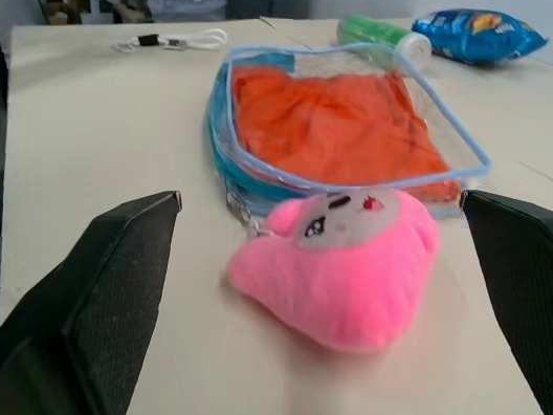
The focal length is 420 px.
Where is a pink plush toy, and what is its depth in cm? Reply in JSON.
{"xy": [343, 266], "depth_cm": 17.0}
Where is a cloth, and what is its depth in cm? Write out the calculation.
Position in the image: (340, 130)
Edge pixels: (236, 123), (426, 130)
Size in pixels = √((426 - 236)² + (130 - 123)²) = 190 px
True size ≈ 16.0 cm
Distance from the camera = focal length · true size / size in pixels = 420 · 16.0 / 190 = 35.4 cm
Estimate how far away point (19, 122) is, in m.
0.356
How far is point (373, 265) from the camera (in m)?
0.169
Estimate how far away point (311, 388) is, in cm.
17.4
